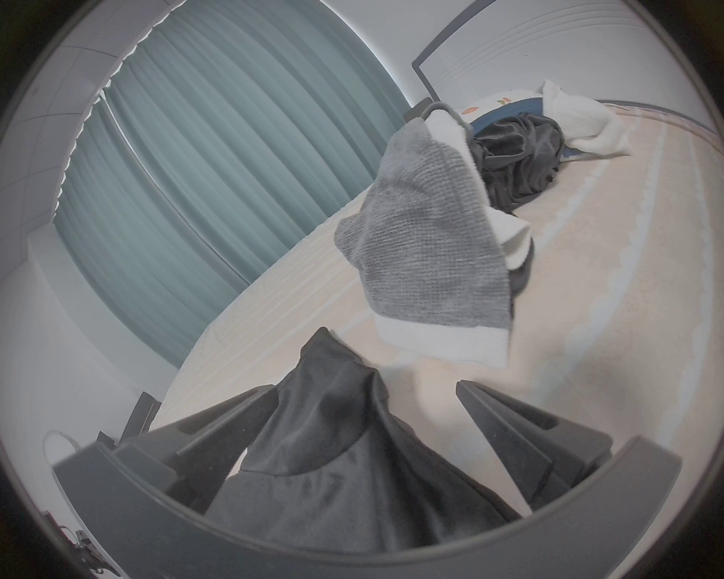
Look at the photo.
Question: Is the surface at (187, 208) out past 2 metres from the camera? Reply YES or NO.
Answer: NO

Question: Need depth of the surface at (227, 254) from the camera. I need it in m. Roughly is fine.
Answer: 1.27 metres

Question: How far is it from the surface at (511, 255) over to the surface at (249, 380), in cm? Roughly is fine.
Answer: 35 centimetres

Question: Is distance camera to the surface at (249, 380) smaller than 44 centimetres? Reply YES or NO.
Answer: YES

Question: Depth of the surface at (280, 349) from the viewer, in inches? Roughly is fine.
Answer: 11 inches

